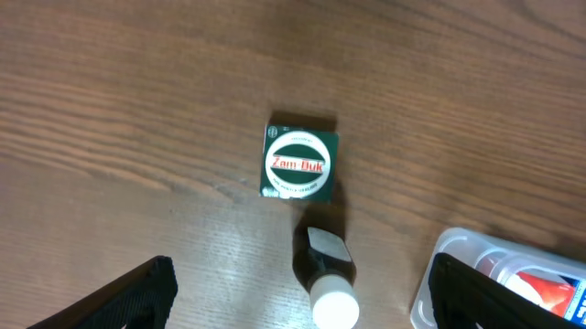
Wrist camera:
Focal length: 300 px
The white cap at (x=332, y=297) — how much sideways and how much up or down to line up? (Unit: metres)
You'd go 0.024 metres right and 0.080 metres down.
Estimate the distance from the fingertips to the dark green Zam-Buk ointment box at (x=299, y=153). (Unit: metres)
Approximately 0.165 metres.
camera to the white cap at (x=332, y=297) distance pls
(Unit: metres)
0.181 metres from the camera.
